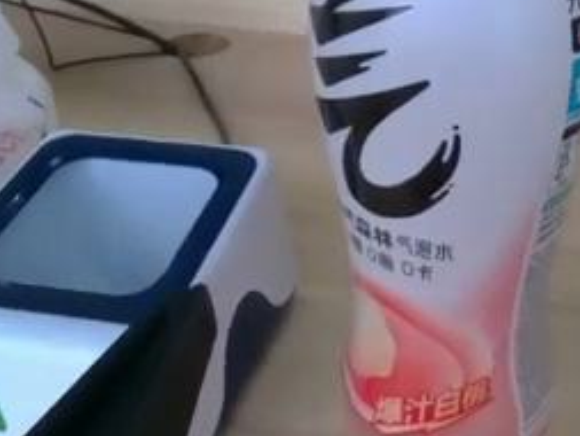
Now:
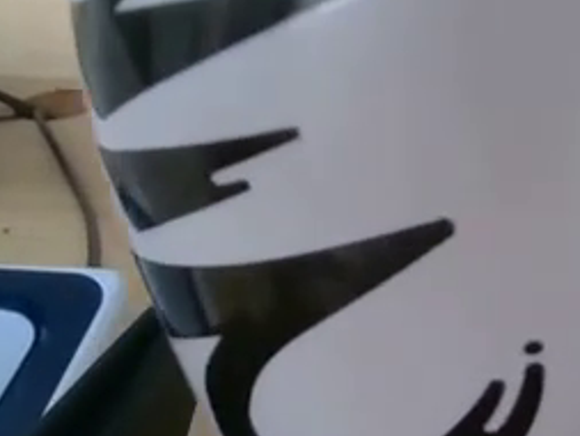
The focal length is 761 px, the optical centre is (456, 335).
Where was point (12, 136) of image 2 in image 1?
[162, 68]
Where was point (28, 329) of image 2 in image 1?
[214, 180]
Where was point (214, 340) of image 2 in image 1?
[348, 129]
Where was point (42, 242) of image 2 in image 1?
hidden
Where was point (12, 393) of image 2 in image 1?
[206, 213]
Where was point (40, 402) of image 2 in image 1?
[222, 219]
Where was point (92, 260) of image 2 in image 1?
hidden
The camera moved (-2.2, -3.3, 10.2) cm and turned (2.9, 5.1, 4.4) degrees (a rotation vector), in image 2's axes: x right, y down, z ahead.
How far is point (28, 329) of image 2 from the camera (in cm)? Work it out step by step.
Same point in image 1: (214, 180)
Lens distortion: small
Without the rotation = (214, 180) rotated by (-2.9, -5.1, -4.4) degrees = (129, 237)
Parallax in x = 129 - 28 = 101 px
Pixels from centre = 129 - 456 = -327 px
Depth = (focal length * move right - pixels from centre * move ahead) / parallax = (761 * (-2.2) - (-327) * 10.2) / 101 = (-1674.2 - (-3335.4)) / 101 = 1661.2 / 101 = 16.4 cm
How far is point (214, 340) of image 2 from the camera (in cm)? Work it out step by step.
Same point in image 1: (348, 129)
Lens distortion: small
Without the rotation = (348, 129) rotated by (-2.9, -5.1, -4.4) degrees = (265, 178)
Parallax in y = 178 - 340 = -162 px
Pixels from centre = 178 - 335 = -157 px
Depth = (focal length * move down - pixels from centre * move ahead) / parallax = (761 * (-3.3) - (-157) * 10.2) / (-162) = (-2511.3 - (-1601.4)) / (-162) = -909.9 / (-162) = 5.6 cm
